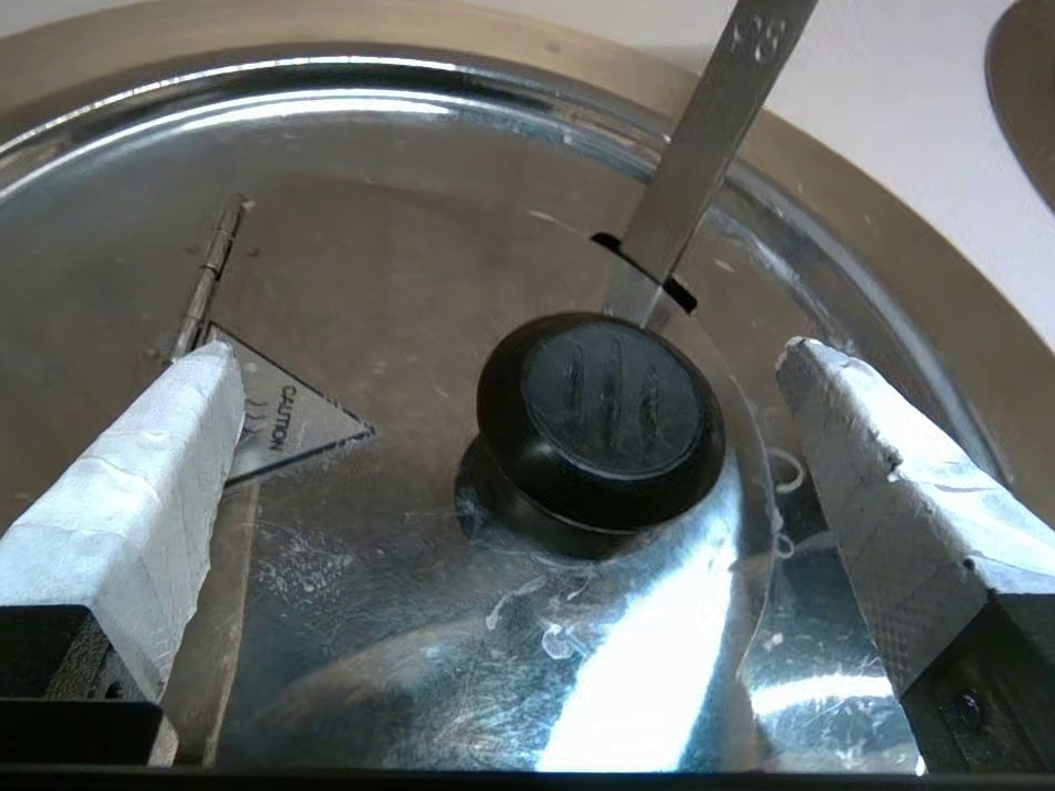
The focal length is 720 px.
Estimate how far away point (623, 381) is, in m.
0.130
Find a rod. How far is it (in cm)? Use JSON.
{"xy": [703, 144], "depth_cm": 15.7}
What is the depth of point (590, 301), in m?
0.169
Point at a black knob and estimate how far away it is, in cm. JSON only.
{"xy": [603, 412], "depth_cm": 12.5}
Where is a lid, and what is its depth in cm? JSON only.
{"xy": [364, 265], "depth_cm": 16.9}
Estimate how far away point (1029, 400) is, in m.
0.164
